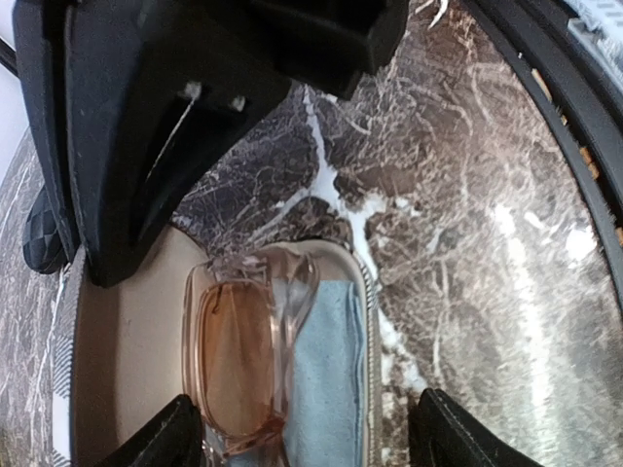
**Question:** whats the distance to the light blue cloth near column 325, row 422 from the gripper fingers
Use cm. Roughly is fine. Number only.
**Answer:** 1

